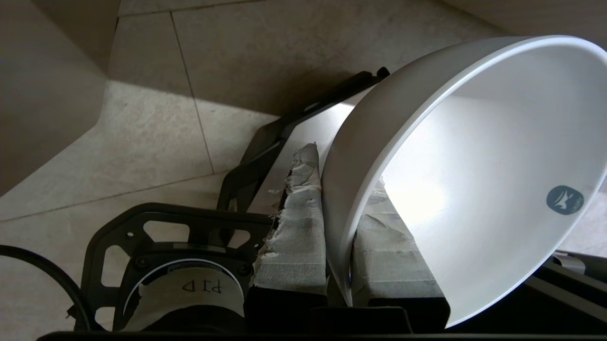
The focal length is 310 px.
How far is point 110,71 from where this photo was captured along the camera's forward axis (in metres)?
0.564

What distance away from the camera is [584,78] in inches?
3.83

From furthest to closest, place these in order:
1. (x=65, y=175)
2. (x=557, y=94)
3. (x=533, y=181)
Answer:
(x=65, y=175) > (x=533, y=181) > (x=557, y=94)

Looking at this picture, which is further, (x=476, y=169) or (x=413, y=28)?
(x=413, y=28)

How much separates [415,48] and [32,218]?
2.972ft

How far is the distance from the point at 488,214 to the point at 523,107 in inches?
2.00

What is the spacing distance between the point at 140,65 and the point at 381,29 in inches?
19.68

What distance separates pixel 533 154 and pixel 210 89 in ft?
1.954

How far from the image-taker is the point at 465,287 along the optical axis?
140 mm

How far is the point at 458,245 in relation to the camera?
0.144 meters

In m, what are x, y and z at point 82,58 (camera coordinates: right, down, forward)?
(-0.292, -0.154, 0.406)

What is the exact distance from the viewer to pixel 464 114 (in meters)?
0.129

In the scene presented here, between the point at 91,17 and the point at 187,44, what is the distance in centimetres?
18.9

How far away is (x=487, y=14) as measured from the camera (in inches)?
25.40

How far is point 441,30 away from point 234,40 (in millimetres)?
473

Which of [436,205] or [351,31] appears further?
[351,31]

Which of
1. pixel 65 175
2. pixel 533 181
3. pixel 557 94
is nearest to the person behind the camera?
pixel 557 94

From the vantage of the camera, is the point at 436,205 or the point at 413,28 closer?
the point at 436,205

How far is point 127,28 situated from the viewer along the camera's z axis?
0.545 meters

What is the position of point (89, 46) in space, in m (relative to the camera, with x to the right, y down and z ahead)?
(-0.291, -0.175, 0.417)

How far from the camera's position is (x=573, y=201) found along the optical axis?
0.126 m

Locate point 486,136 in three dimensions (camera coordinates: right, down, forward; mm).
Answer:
(78, -16, 130)

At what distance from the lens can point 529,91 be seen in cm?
11.0
